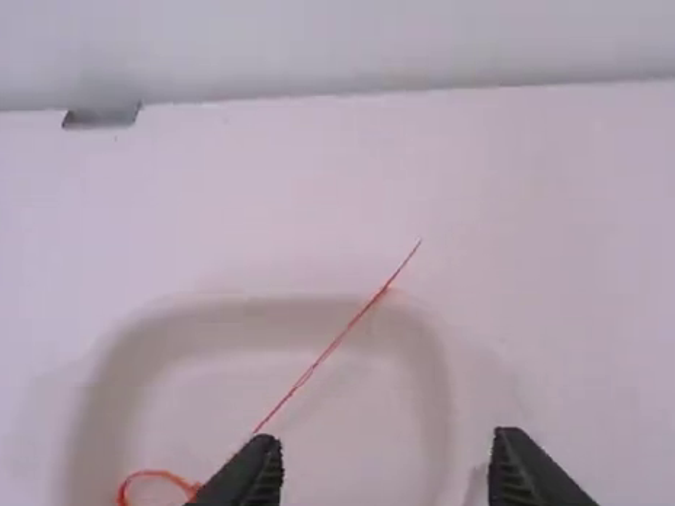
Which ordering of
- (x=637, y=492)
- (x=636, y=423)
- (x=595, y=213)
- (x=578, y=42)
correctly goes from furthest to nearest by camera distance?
1. (x=578, y=42)
2. (x=595, y=213)
3. (x=636, y=423)
4. (x=637, y=492)

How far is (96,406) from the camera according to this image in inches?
11.67

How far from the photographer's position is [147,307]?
1.066 ft

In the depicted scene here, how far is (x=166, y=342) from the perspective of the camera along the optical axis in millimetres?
333

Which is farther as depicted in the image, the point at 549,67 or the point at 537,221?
the point at 549,67

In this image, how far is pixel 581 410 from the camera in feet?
0.979

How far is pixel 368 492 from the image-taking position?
28.1 centimetres

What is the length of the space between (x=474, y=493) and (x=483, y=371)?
7.1cm

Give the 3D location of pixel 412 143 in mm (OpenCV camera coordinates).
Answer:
(61, -89, 460)

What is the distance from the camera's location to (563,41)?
0.485m

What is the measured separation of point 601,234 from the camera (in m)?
0.378

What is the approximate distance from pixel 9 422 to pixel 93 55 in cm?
33.3

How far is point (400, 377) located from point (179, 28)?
361 millimetres

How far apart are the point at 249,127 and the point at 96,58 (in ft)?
0.517

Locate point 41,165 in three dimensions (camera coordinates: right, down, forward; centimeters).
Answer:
(-24.0, -7.2, 48.3)

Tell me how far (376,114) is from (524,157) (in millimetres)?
133

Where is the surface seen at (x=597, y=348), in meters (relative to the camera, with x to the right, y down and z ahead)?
(0.152, 0.056, 0.322)

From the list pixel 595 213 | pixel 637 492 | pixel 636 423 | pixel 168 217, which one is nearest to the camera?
pixel 637 492

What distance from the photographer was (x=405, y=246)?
0.389 m

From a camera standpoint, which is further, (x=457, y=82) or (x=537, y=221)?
(x=457, y=82)

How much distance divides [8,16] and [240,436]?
1.375ft

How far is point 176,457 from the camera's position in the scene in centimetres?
30.5

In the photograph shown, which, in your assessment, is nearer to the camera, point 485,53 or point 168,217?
point 168,217
